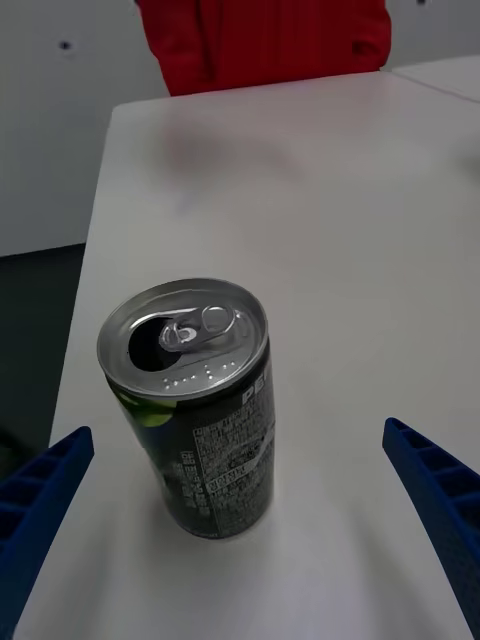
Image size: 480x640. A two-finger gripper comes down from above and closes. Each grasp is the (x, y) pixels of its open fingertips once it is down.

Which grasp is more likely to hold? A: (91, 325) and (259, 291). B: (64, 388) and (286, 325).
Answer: B

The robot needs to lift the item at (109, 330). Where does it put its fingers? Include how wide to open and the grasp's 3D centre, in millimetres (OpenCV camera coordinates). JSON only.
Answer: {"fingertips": [[86, 417], [297, 369]], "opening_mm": 74, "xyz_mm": [-14, 24, 137]}

